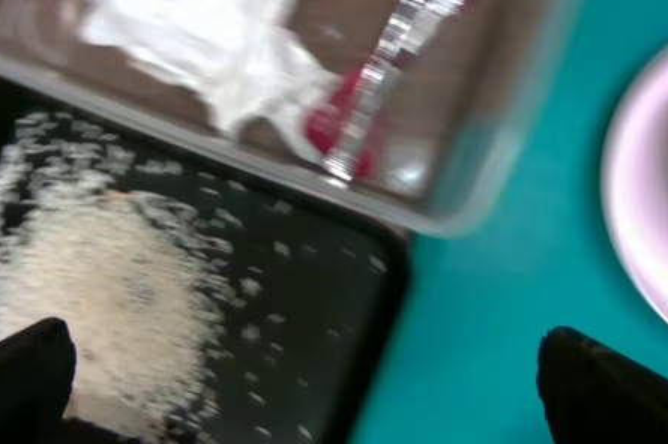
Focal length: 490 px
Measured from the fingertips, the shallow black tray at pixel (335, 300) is 193 mm away.
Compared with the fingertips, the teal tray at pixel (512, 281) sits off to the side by 115 mm right.
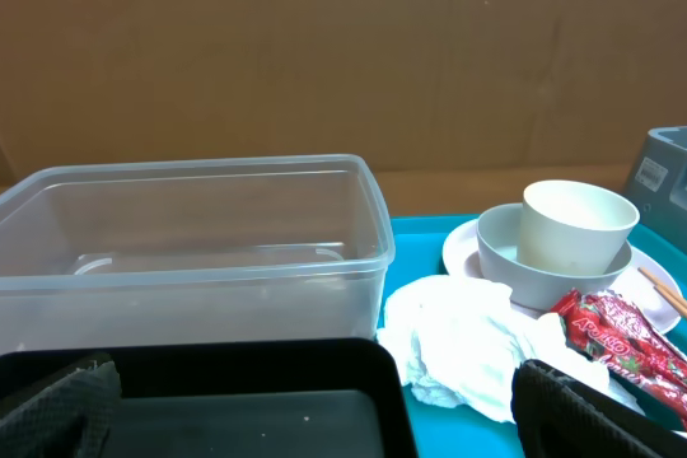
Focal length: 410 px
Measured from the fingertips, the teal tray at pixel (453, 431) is 204 mm away.
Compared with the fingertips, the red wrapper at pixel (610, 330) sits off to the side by 194 mm right.
